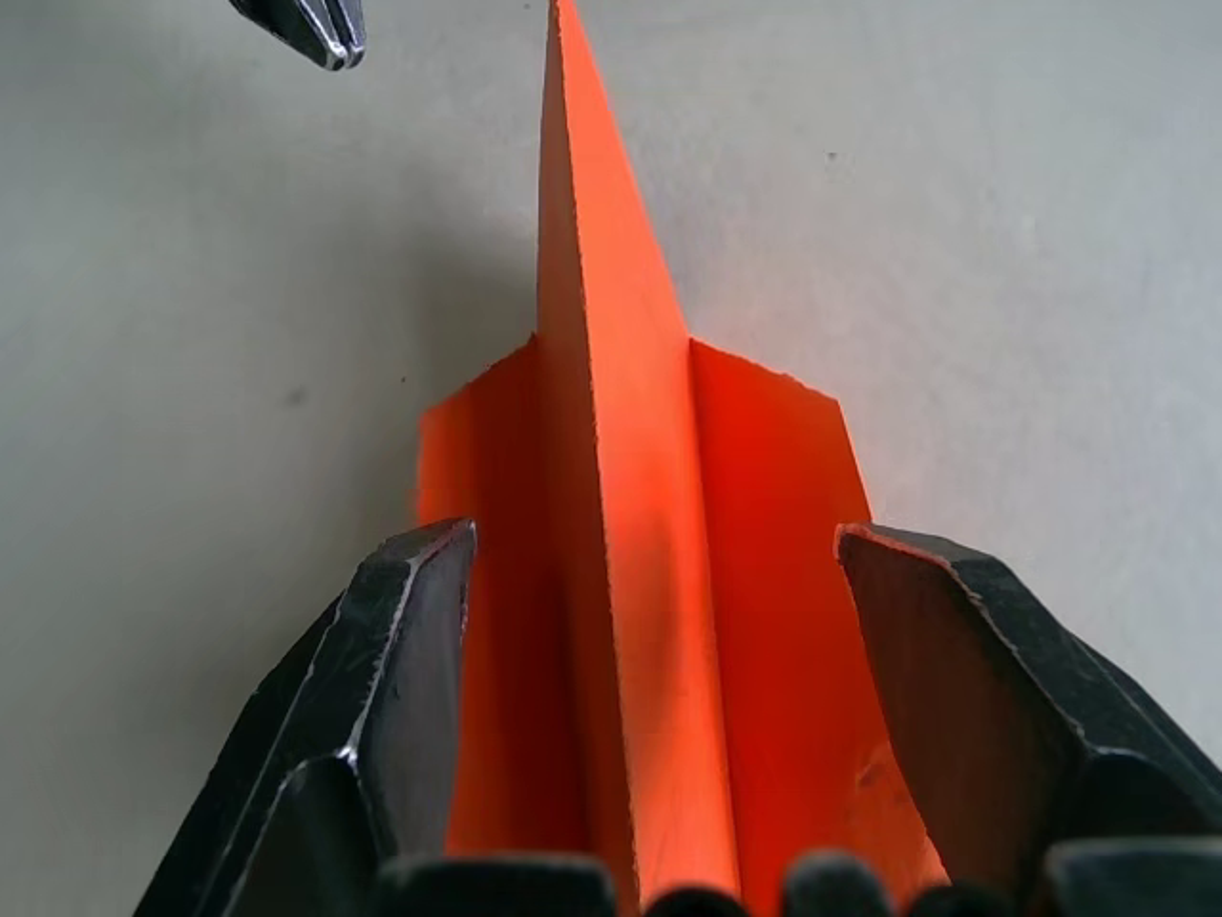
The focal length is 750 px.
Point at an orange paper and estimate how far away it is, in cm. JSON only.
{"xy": [673, 717], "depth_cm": 10.5}
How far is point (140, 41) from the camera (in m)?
0.193
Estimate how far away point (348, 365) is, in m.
0.159
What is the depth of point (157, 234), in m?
0.172
